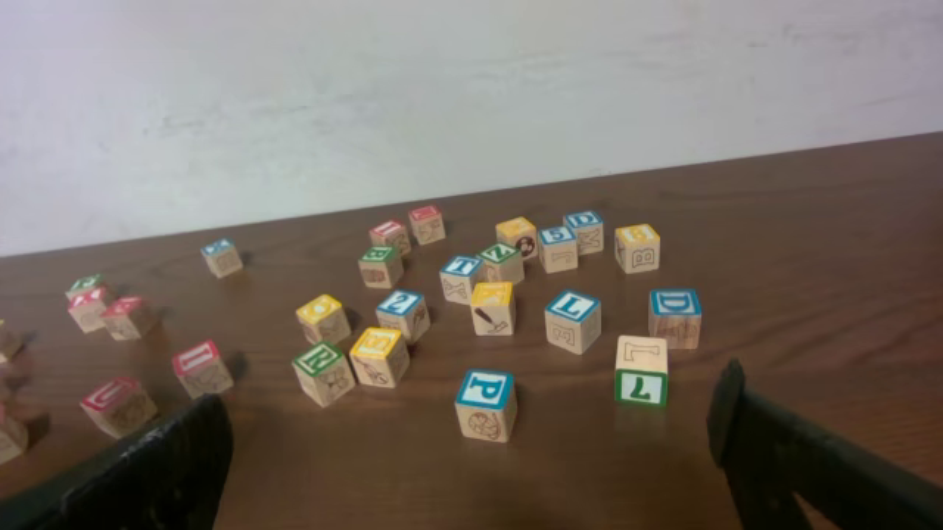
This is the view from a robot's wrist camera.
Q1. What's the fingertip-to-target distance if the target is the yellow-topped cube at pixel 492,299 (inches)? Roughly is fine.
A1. 11 inches

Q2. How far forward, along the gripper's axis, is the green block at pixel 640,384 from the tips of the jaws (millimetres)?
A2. 162 millimetres

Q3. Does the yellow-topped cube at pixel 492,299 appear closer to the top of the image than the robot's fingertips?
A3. Yes

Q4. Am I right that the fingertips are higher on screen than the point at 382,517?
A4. Yes

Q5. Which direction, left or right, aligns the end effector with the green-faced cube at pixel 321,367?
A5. Left

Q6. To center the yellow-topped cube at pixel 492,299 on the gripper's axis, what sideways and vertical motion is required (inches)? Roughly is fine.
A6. 1 inch to the right, then 4 inches down

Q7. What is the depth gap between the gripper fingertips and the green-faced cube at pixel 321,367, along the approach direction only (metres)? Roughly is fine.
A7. 0.20 metres

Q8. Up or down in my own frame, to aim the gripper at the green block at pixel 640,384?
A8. Down

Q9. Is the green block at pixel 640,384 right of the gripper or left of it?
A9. Right

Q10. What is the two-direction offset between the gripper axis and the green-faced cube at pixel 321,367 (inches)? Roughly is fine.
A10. 4 inches left, 5 inches down

